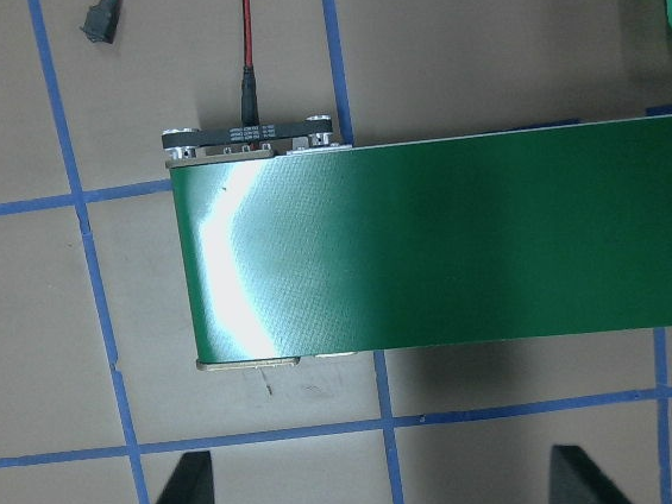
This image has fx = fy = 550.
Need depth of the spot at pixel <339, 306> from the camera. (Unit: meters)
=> 0.408
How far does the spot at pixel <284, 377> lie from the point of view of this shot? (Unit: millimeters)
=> 497
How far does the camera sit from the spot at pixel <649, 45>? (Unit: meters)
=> 0.436
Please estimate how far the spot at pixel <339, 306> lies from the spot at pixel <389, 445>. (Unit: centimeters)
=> 17.3
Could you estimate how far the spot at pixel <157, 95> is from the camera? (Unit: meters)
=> 0.464
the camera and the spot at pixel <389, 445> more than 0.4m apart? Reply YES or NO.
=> YES.
